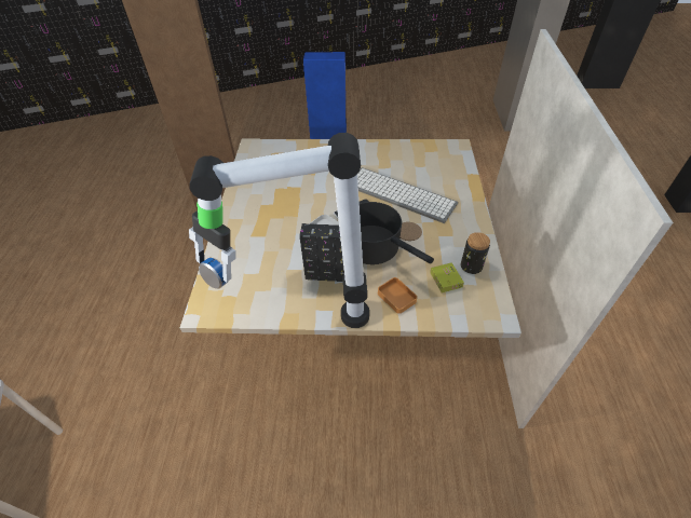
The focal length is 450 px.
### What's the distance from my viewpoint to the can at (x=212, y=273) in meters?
1.19 m.

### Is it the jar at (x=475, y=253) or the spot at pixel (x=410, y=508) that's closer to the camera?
The jar at (x=475, y=253).

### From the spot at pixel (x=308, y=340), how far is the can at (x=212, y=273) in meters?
1.07 m.

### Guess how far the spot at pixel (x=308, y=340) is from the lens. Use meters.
2.18 m.

